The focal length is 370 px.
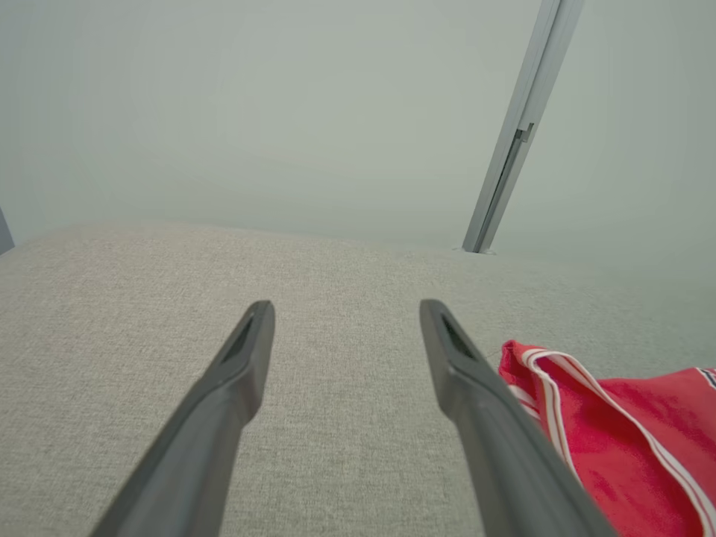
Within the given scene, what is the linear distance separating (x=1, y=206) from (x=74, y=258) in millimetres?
600

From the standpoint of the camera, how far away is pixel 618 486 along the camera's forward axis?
0.594 feet

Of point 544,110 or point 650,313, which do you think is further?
point 544,110

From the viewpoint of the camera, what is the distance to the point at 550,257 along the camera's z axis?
0.824 metres

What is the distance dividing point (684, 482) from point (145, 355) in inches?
12.62

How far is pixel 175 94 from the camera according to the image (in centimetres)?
62.9

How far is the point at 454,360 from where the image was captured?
3.11 inches

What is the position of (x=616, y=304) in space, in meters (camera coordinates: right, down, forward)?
(0.282, 0.039, 0.392)

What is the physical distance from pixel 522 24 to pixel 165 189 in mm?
694

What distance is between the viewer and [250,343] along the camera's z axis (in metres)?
0.084

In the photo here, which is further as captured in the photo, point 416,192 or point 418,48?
point 416,192

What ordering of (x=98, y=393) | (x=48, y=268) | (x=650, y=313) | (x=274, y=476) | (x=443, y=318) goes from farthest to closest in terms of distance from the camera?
(x=650, y=313) → (x=48, y=268) → (x=98, y=393) → (x=274, y=476) → (x=443, y=318)

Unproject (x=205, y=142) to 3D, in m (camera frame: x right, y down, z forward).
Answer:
(-0.277, -0.230, 0.670)

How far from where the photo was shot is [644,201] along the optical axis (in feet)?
2.472

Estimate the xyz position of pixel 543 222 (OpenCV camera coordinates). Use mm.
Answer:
(396, -97, 781)

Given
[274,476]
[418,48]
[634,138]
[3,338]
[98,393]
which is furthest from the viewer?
[634,138]

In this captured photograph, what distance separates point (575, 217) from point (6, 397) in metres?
0.900

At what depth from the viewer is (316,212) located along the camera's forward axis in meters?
0.745

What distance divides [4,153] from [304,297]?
0.745 m

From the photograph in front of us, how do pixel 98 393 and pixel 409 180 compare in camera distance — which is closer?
pixel 98 393

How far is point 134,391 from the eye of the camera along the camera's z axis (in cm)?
21.5

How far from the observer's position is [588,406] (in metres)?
0.210

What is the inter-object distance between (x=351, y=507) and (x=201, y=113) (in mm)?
669
